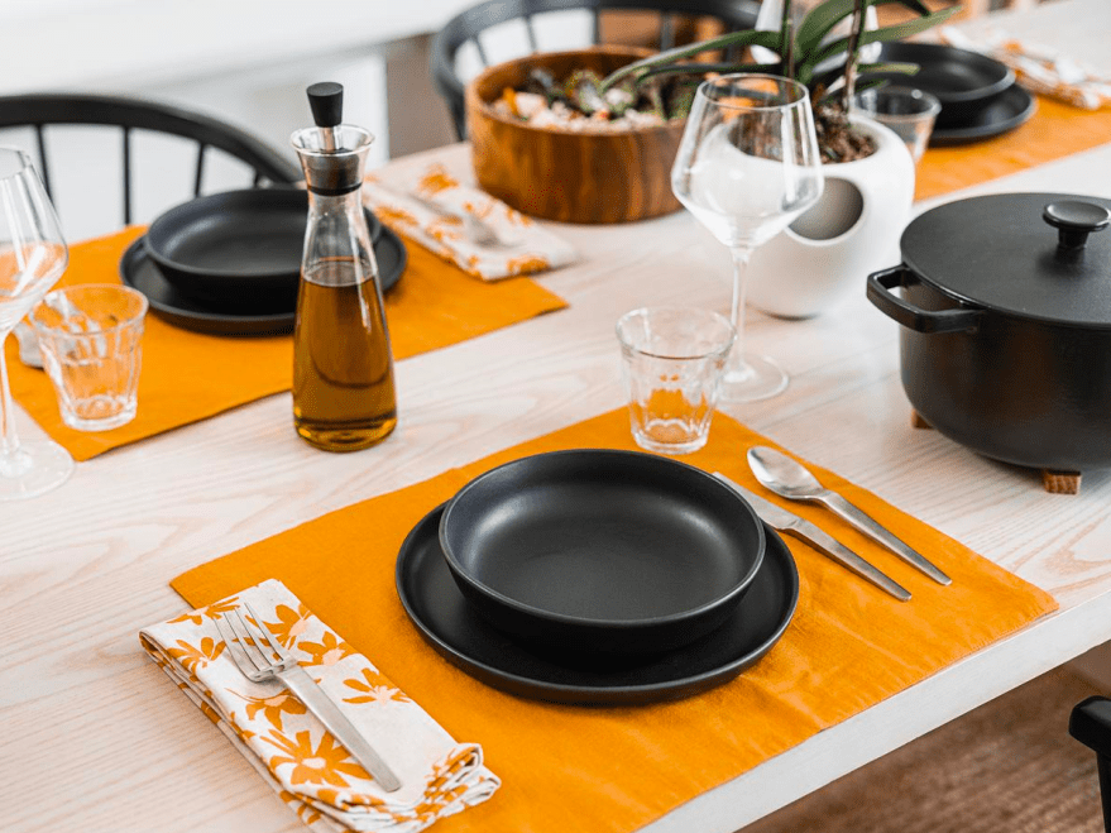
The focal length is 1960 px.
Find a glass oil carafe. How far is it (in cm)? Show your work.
Location: (339, 292)
Endpoints: (329, 82), (346, 449)
Size in the image = √((346 − 329)² + (449 − 82)²) = 367 px
Actual size ≈ 27.9 cm
Depth = focal length × actual size ÷ size in the image = 1960 × 27.9 ÷ 367 = 149.0 cm
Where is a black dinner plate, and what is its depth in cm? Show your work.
Location: (608, 671)
Endpoints: (411, 618), (771, 645)
Size in the image = √((771 − 411)² + (645 − 618)²) = 361 px
Actual size ≈ 23.7 cm
Depth = focal length × actual size ÷ size in the image = 1960 × 23.7 ÷ 361 = 128.7 cm
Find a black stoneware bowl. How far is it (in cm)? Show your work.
Location: (602, 551)
Endpoints: (440, 544), (761, 559)
Size in the image = √((761 − 440)² + (559 − 544)²) = 321 px
Actual size ≈ 22.3 cm
Depth = focal length × actual size ÷ size in the image = 1960 × 22.3 ÷ 321 = 136.2 cm
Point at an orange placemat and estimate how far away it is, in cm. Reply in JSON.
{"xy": [249, 359], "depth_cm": 166.0}
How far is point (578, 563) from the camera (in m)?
1.359
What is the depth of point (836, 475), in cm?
149.0
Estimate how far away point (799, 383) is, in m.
1.630
